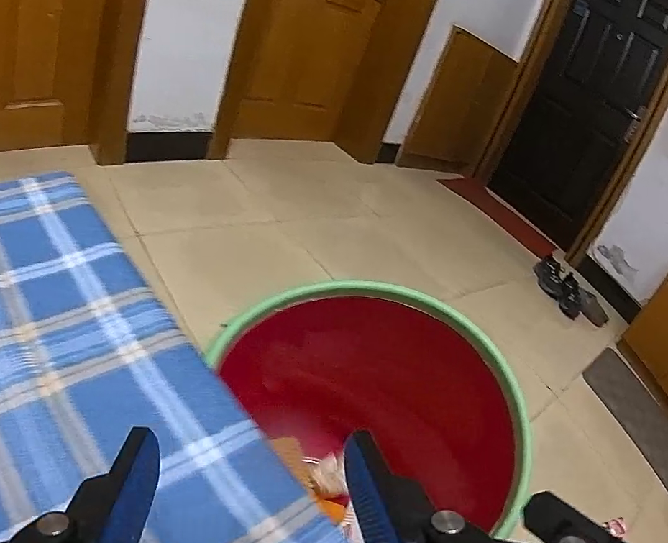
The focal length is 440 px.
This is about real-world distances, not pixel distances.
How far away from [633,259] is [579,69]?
120.7 cm

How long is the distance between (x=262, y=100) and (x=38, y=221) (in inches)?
74.35

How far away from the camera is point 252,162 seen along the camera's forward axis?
6.077 ft

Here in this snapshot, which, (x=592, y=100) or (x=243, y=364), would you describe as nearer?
(x=243, y=364)

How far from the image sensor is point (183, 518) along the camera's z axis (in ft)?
0.501

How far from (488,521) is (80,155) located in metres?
1.717

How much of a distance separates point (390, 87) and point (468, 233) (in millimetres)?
822

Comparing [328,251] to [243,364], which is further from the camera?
[328,251]

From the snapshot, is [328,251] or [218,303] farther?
[328,251]

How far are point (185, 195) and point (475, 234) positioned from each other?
4.551 feet

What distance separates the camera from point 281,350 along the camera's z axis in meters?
0.356

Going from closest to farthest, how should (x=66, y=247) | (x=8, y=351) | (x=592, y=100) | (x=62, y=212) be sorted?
(x=8, y=351)
(x=66, y=247)
(x=62, y=212)
(x=592, y=100)

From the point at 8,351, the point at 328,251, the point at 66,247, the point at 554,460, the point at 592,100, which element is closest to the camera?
the point at 8,351

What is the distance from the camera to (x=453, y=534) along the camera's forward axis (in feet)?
0.232

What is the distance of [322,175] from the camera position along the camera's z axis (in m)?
1.982

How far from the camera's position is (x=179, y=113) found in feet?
5.017

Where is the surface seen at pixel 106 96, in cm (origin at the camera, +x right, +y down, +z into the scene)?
(-77.1, -65.1, 133.3)

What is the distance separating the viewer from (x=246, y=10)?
4.627 ft

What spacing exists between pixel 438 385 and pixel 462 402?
2.9 cm

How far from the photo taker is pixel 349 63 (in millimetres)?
2141

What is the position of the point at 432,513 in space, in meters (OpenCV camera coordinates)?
(0.022, 0.048, 0.080)

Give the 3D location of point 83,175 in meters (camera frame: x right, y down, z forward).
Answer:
(-0.861, -0.362, 1.351)

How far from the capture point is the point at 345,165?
7.205 feet
